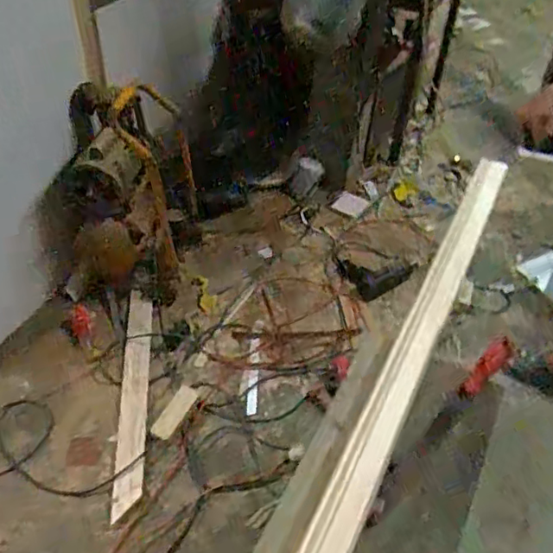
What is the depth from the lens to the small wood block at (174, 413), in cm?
165.9
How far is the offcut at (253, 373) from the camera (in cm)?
176.7
